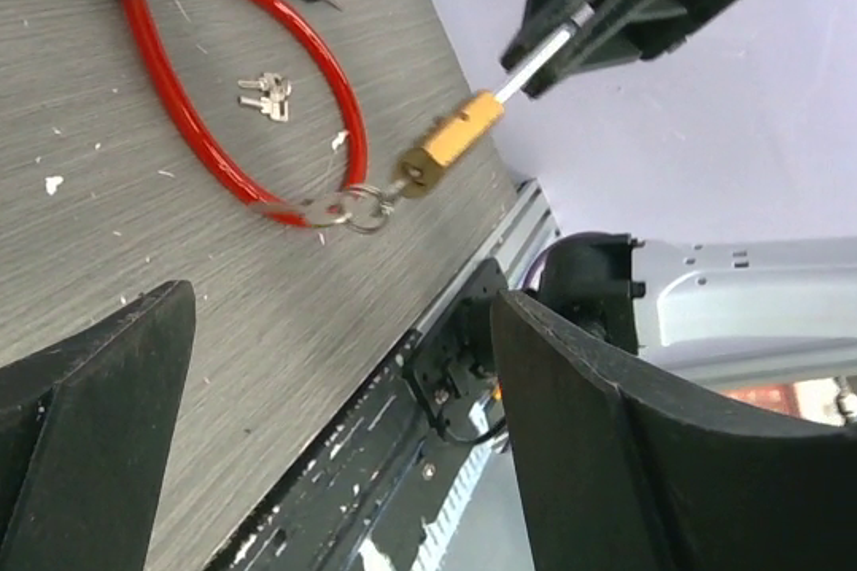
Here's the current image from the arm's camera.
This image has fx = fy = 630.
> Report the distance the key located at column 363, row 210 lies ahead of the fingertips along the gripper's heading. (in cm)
~2.8cm
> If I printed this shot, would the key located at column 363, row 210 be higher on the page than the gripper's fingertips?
yes
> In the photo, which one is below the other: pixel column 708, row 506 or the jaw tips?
pixel column 708, row 506
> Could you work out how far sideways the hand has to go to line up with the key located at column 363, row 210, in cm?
right by 0.6cm
